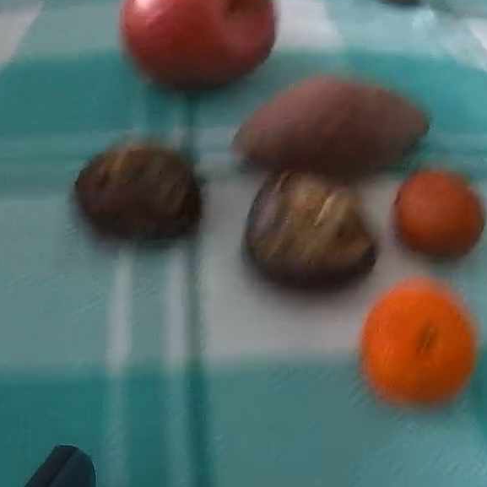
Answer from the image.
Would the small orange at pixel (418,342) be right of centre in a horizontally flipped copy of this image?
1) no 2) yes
1
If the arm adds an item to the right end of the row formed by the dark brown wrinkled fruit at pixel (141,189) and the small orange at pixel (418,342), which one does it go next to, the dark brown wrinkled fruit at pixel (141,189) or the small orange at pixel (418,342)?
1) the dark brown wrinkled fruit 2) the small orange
2
